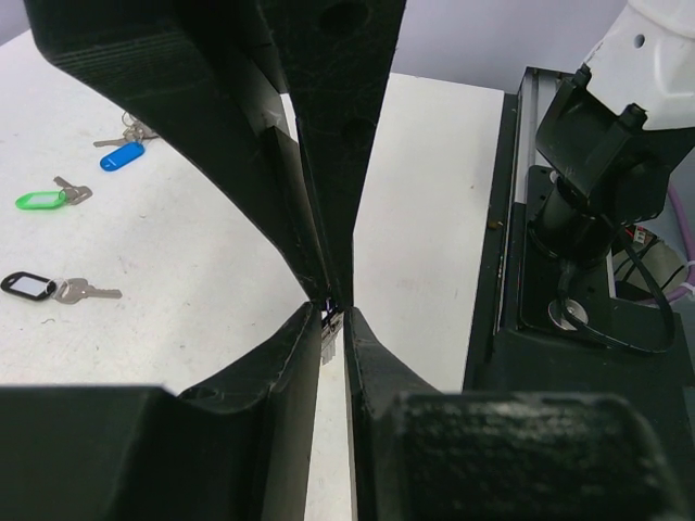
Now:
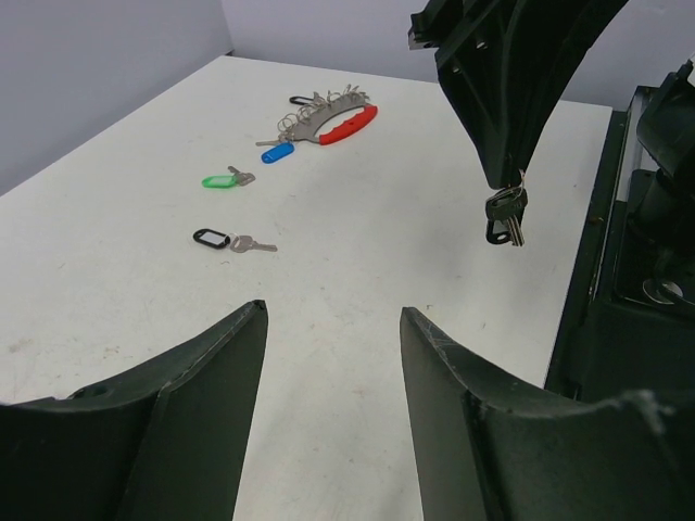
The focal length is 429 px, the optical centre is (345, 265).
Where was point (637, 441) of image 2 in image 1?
on the gripper
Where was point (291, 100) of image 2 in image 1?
hidden
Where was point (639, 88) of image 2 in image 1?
[527, 69]
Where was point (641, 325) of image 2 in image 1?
[549, 355]
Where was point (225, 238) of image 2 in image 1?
[48, 284]
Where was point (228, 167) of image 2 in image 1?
[55, 179]
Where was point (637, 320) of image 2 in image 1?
[546, 350]
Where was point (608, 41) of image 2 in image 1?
[495, 19]
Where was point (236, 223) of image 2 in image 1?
[64, 260]
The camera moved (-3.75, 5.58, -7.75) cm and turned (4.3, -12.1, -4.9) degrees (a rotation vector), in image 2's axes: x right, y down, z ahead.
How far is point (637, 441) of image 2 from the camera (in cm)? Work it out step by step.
In image 1: it moves with the camera, so can't triangulate
Depth ~ 3.2 cm
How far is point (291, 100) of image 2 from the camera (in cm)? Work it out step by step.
In image 1: hidden, so can't triangulate
Depth ~ 67.7 cm
